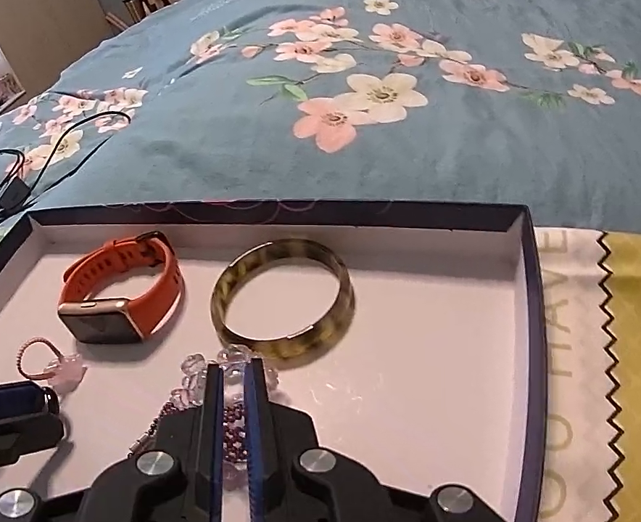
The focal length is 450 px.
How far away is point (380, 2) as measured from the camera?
0.69 meters

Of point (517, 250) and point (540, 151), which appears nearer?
point (517, 250)

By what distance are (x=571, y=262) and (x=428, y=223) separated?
0.07 m

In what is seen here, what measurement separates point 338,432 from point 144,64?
1.00 meters

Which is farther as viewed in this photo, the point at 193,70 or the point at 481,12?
the point at 481,12

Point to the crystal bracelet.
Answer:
[194,374]

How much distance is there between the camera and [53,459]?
0.511ft

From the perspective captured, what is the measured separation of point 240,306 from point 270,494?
0.13m

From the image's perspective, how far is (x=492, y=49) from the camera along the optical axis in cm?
56.1

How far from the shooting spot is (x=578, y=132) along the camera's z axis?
0.36 m

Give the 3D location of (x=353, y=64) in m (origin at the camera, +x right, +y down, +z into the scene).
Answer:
(0.047, -0.230, 0.493)

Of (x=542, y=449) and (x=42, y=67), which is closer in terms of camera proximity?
(x=542, y=449)

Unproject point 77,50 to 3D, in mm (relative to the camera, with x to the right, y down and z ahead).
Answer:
(-1403, -1301, 2179)

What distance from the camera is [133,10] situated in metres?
2.00

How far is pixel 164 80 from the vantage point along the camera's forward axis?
0.77m

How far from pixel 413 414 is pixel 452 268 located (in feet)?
0.22

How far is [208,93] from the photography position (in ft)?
1.61

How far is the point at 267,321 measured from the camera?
0.19 metres
